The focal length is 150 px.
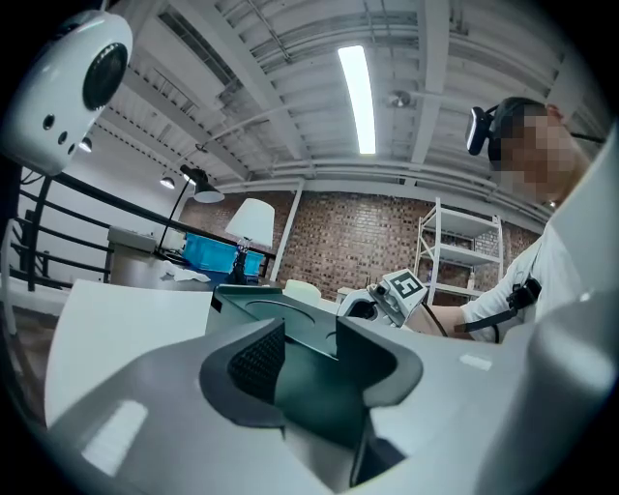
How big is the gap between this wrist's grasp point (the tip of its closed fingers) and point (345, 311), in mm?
174

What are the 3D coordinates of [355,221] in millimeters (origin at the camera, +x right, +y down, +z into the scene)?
(785, -431, 2416)

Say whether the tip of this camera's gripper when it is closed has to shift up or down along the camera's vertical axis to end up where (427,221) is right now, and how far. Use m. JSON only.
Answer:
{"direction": "up", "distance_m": 0.407}

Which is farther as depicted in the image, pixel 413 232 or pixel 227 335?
pixel 413 232

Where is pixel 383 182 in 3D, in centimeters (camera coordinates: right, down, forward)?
(136.7, -120.1, 240.5)

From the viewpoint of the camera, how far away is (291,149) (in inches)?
88.77

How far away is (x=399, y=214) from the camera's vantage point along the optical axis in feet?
7.159

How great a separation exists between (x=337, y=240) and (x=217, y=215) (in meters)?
3.534

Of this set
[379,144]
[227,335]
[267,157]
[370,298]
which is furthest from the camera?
[267,157]

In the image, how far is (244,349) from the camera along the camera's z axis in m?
0.063

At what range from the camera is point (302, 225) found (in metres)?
2.742

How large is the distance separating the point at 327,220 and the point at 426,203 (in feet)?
5.807

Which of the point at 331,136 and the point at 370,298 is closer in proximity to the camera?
the point at 370,298

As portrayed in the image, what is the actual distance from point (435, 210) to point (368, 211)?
42.28 inches

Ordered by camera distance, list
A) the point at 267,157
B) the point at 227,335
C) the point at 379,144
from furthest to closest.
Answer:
the point at 267,157 → the point at 379,144 → the point at 227,335

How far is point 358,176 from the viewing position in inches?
99.16

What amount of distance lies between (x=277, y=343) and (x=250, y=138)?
10.710 feet

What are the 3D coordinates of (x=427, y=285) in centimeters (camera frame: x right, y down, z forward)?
(134.6, 44.2, 136.7)

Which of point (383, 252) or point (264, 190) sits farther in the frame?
point (264, 190)

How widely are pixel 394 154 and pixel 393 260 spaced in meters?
1.755

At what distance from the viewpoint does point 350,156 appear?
2.353m

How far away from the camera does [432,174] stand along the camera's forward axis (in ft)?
5.597

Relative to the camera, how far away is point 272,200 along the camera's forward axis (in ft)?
10.444

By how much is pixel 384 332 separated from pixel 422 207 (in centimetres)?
280.9

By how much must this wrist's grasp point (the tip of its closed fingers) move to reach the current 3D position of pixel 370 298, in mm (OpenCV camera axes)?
(118, 53, 169)

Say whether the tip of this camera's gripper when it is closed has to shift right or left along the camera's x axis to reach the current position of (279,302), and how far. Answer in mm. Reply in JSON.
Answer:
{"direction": "left", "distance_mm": 53}

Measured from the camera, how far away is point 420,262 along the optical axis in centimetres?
185.8
